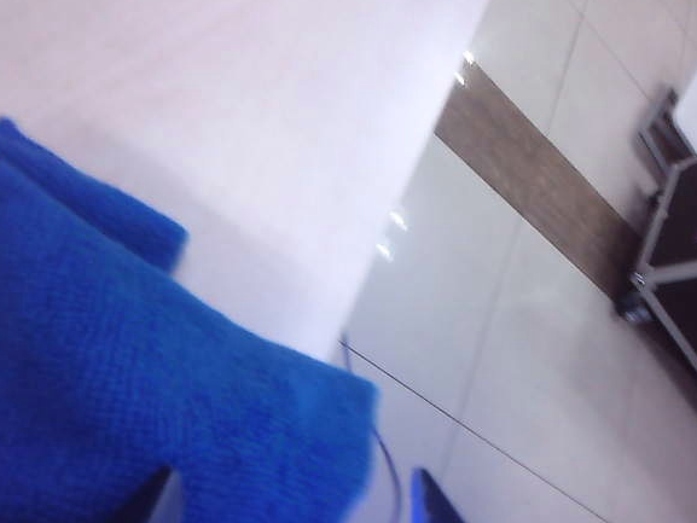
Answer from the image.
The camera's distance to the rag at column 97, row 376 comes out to 11.2 cm.
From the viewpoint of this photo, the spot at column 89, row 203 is 14.8 cm away.
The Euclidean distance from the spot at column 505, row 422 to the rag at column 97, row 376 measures 130.3 cm.
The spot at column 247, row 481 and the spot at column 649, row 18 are 261.6 cm apart.
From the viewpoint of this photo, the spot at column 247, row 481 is 12.1 cm away.
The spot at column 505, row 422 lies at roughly 129.4 cm from the camera.
